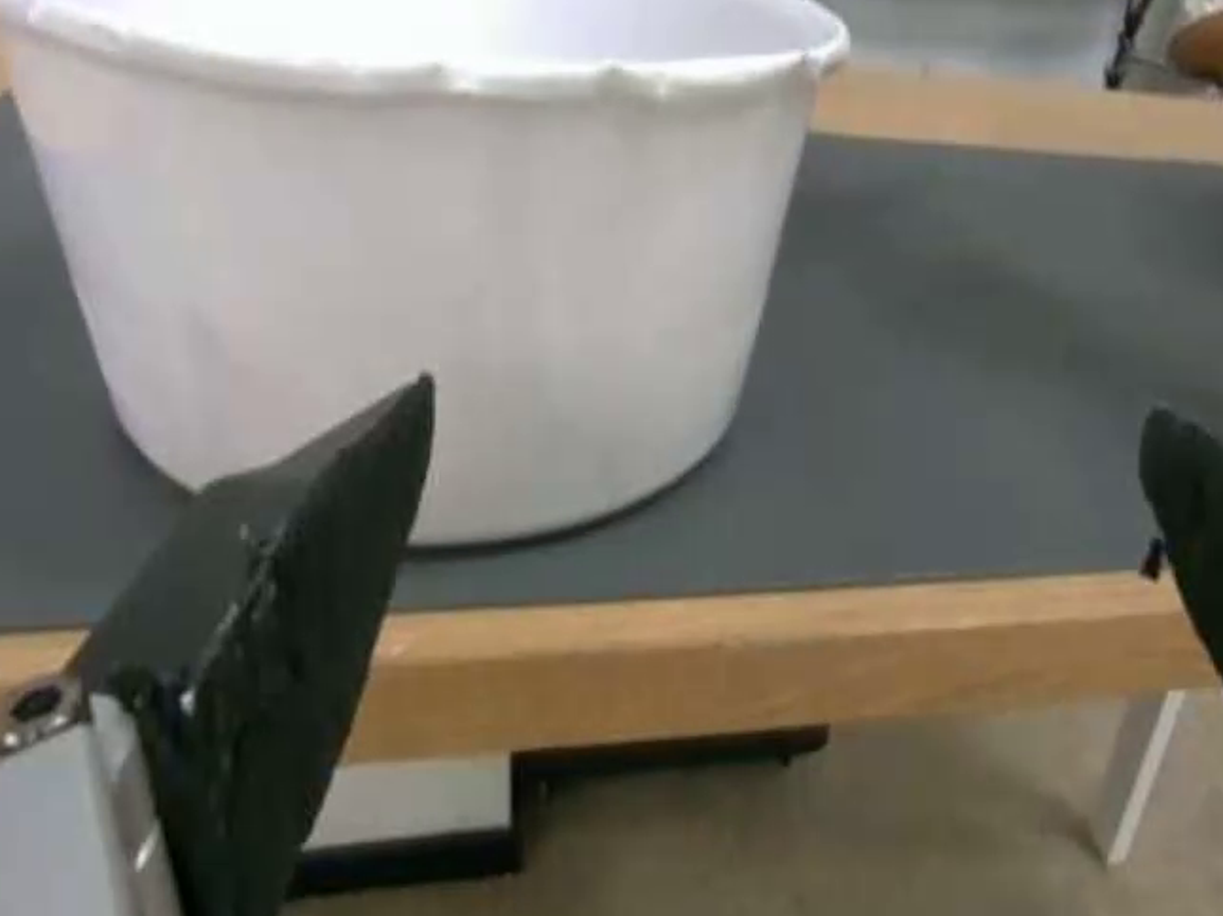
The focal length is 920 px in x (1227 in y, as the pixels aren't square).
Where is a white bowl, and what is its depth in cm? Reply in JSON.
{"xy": [356, 152], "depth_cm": 19.3}
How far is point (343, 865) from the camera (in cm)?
111.6
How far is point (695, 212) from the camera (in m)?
0.233
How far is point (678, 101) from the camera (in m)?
0.209
